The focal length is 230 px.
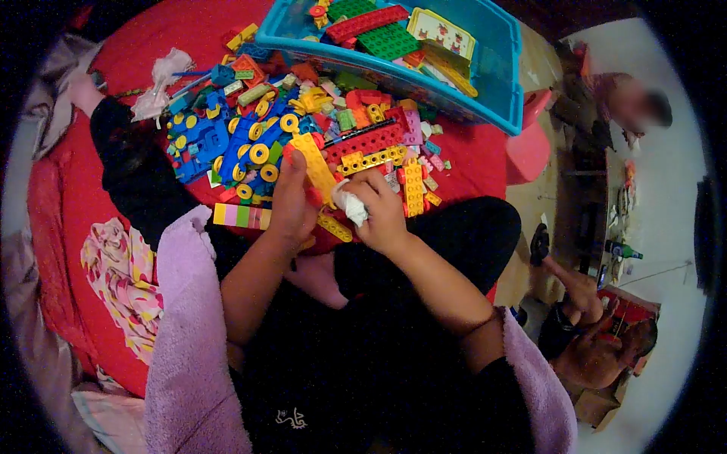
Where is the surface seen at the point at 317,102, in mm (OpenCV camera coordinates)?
(-64, -213, 323)

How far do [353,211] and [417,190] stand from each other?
0.174 metres

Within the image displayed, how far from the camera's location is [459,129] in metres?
0.402

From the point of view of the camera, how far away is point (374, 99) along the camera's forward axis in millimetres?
333

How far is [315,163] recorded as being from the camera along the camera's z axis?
0.290 metres

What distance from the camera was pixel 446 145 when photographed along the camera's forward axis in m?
0.409

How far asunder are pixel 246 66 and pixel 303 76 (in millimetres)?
103

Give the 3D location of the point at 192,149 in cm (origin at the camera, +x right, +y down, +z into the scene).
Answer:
(-26.4, -14.0, 28.7)

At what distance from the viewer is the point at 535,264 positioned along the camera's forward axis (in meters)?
1.227

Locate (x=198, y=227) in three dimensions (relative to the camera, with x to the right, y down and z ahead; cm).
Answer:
(-23.9, -1.4, 29.1)

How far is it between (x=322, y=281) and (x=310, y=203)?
0.158 metres

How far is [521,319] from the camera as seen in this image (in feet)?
4.334

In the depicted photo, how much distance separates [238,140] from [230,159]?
0.030 meters

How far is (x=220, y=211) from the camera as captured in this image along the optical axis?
1.005 ft

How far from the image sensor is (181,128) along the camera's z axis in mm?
289

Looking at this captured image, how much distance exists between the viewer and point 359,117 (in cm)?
34.6

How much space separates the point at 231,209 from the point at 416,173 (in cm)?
30.6
